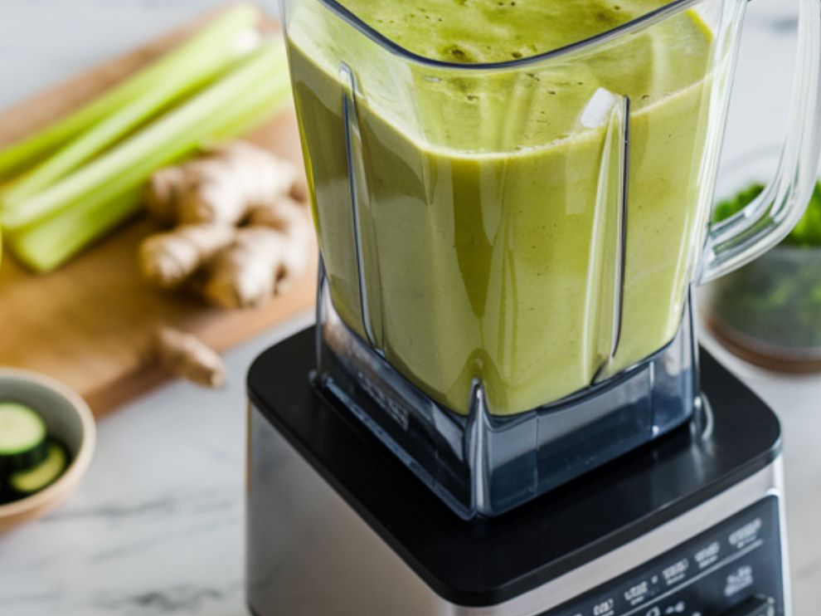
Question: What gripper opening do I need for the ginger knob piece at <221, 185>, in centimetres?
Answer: 3.8 centimetres

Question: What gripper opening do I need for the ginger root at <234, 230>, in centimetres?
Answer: 8.1 centimetres

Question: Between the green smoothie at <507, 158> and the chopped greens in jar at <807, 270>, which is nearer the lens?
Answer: the green smoothie

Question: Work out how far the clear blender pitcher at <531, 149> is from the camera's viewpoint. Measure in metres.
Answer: 0.953 metres

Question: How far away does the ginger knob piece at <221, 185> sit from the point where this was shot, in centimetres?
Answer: 133.5 centimetres

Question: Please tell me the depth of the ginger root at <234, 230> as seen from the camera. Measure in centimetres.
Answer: 133.4 centimetres

